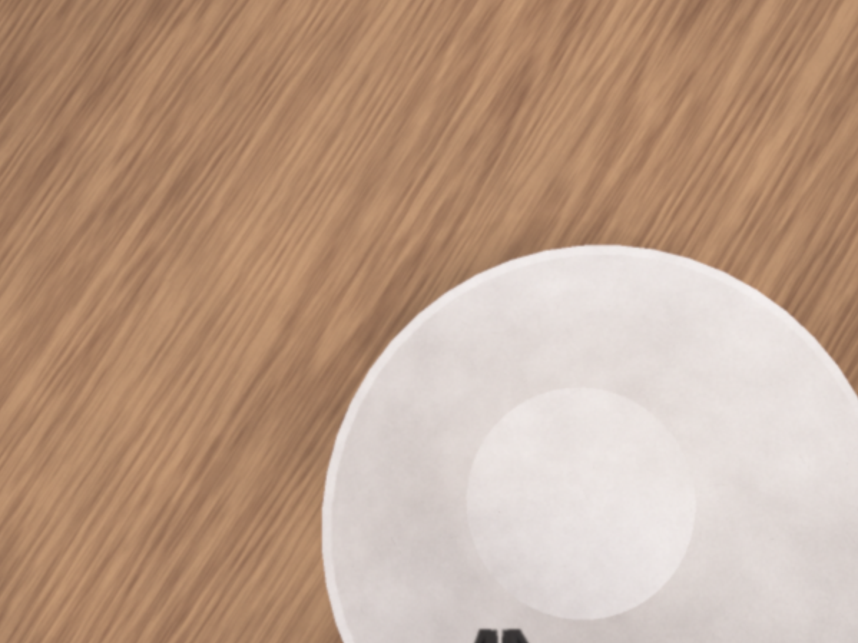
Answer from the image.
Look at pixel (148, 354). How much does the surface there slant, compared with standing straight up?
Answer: 90°
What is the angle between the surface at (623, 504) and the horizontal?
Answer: 0°
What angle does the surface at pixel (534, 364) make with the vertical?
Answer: 49°
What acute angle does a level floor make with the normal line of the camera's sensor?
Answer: 84°
